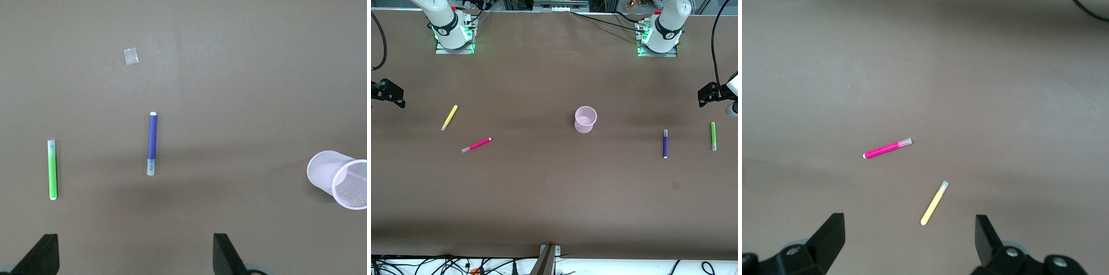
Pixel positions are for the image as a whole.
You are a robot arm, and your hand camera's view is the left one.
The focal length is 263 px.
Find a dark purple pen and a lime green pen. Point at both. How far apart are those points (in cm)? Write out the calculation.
Dark purple pen: at (151, 144), depth ≈ 54.5 cm
Lime green pen: at (52, 169), depth ≈ 56.5 cm
Difference in the image plane ≈ 22.1 cm
Depth difference = 56.5 − 54.5 = 2.0 cm
Total distance = √(difference in the image plane² + depth difference²) = √(22.1² + 2.0²) = 22.2 cm
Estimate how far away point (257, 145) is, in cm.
53.8
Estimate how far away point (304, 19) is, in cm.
48.7
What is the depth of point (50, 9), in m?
0.51
